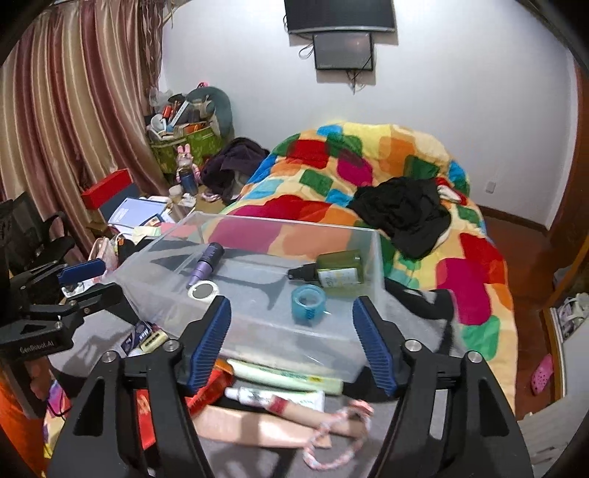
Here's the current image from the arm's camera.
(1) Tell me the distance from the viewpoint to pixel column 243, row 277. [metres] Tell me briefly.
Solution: The camera is 0.304 m from pixel column 243, row 277.
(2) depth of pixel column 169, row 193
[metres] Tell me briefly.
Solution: Approximately 1.026 m.
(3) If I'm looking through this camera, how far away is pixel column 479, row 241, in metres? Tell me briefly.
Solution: The depth is 0.465 m.
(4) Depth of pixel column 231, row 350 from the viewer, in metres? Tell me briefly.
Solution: Its depth is about 0.200 m.
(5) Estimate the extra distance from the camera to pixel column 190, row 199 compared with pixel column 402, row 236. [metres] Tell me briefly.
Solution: Pixel column 190, row 199 is farther by 0.509 m.
